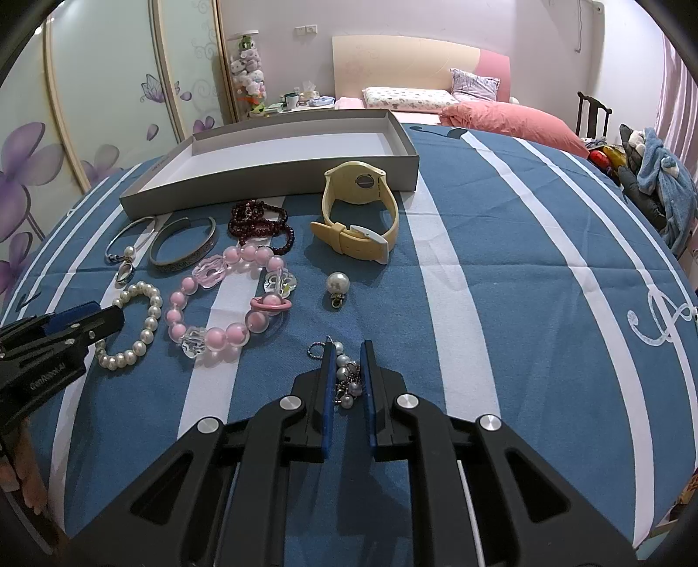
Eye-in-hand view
<question>Compare pixel (432, 311) with pixel (365, 476): which one is closer to the camera? Tell me briefly.</question>
<answer>Pixel (365, 476), by the look of it.</answer>
<question>Quick one: how much further out is pixel (153, 117) than the striped blue cloth at (501, 270)? Answer in a sentence.</question>
<answer>The gap is 776mm.</answer>
<question>Which is further into the scene, pixel (234, 240) or pixel (494, 390)? Answer in a sentence.</question>
<answer>Pixel (234, 240) lies farther out.</answer>
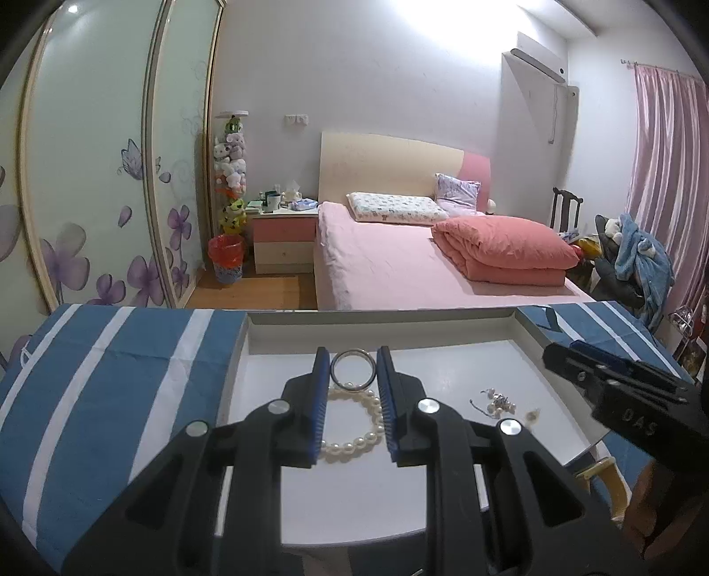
<question>Compare the pearl drop at (501, 401) with the nightstand at (284, 239): which one is closer to the camera? Tell me briefly.</question>
<answer>The pearl drop, by the look of it.</answer>
<question>Quick one: how much further out is the red bin at (227, 262) than the pink bed at (399, 262)? Answer in a sentence.</question>
<answer>The gap is 443mm.</answer>
<question>Which is further into the scene, the white shallow box at (527, 328) or pixel (432, 93)? Answer in a sentence.</question>
<answer>Pixel (432, 93) lies farther out.</answer>
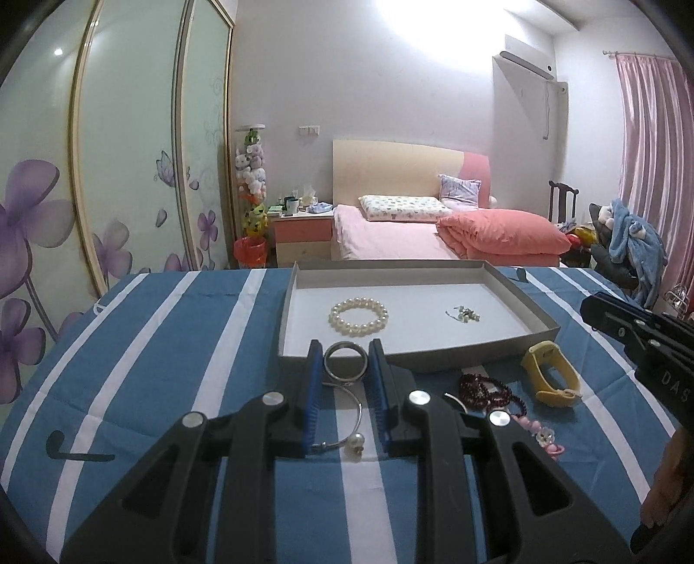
<question>Compare pixel (163, 138) with pixel (456, 272): which one is closer to the camera? Tell me briefly.</question>
<answer>Pixel (456, 272), by the look of it.</answer>
<question>Quick one: how much further out is pixel (456, 241) than pixel (285, 286)? Answer in a sentence.</question>
<answer>The gap is 1027mm.</answer>
<question>Which is further into the scene, pixel (167, 132) or pixel (133, 198)? Answer in a sentence.</question>
<answer>Pixel (167, 132) lies farther out.</answer>
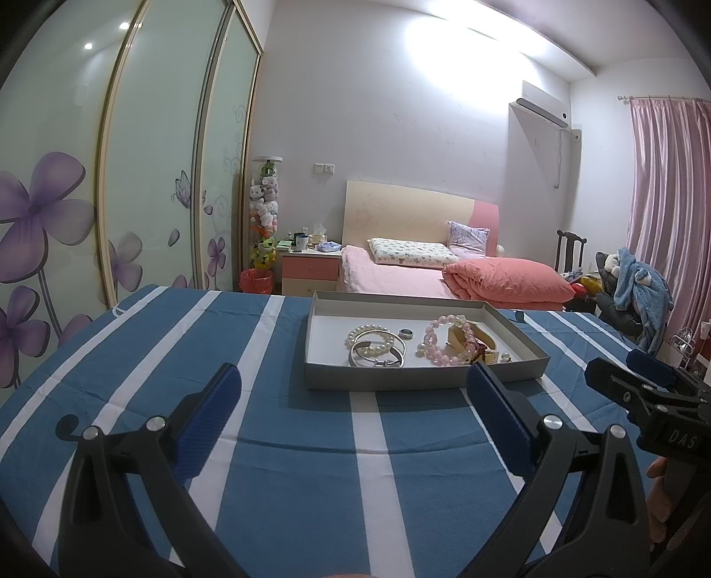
<question>Compare the striped bench at (276, 445) with pixel (297, 191): which one is closer to the camera? Tell me briefly.</question>
<answer>The striped bench at (276, 445), by the look of it.</answer>
<question>Quick one: how much further out is pixel (268, 463) than pixel (366, 519)? Answer in a sentence.</question>
<answer>The gap is 37mm.</answer>
<question>Which is further into the scene, pixel (485, 273) or pixel (545, 119)? Answer in a sentence.</question>
<answer>Pixel (545, 119) lies farther out.</answer>
